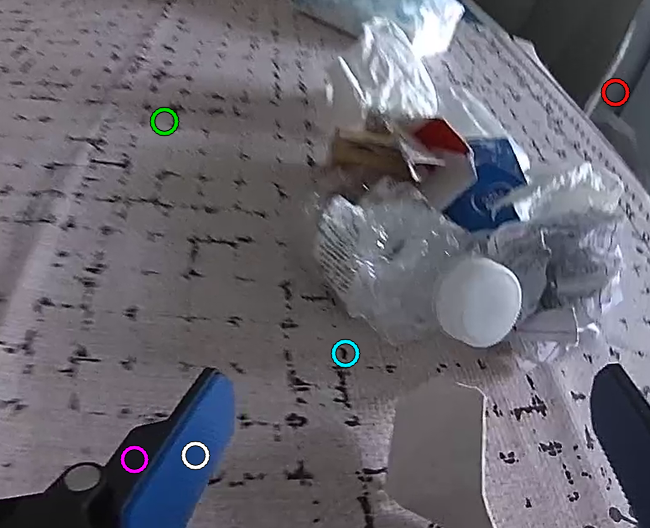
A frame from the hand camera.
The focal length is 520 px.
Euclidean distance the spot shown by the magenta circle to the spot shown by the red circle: 149.4cm
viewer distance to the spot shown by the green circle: 28.9cm
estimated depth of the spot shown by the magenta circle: 8.2cm
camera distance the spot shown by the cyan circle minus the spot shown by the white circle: 11.0cm
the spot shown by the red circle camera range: 121.4cm
